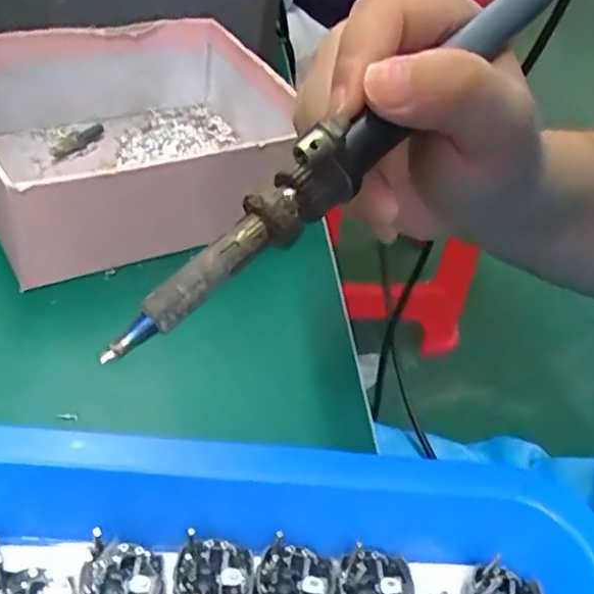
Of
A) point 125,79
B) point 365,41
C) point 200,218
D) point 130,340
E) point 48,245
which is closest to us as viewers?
point 130,340

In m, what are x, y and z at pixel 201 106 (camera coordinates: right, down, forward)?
(-0.061, -0.121, 0.451)

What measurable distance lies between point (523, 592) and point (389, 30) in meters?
0.192

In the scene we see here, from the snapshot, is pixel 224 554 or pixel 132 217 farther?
pixel 132 217

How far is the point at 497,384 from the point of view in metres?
1.223

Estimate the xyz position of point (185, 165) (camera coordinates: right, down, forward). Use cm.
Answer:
(-4.9, -5.8, 31.1)

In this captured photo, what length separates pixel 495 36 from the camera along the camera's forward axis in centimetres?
24.6

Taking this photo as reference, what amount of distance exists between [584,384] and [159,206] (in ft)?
3.372

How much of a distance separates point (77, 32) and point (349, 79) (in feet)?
0.717

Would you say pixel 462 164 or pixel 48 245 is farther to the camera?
pixel 48 245

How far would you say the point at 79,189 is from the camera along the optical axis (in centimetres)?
29.1

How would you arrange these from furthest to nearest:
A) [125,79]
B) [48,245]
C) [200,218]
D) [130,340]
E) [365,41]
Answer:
[125,79] → [200,218] → [48,245] → [365,41] → [130,340]

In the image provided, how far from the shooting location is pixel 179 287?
200 millimetres

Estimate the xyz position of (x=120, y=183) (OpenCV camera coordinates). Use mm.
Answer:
(-75, -48, 299)

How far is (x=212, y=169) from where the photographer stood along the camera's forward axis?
0.323 meters

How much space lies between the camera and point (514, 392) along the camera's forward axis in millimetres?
1209

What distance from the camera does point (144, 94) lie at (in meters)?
0.427

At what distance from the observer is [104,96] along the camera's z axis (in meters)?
0.413

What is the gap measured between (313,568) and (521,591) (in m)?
0.072

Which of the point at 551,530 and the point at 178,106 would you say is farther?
the point at 178,106

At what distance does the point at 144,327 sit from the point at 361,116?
0.095 metres

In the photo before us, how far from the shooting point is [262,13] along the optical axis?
428 mm
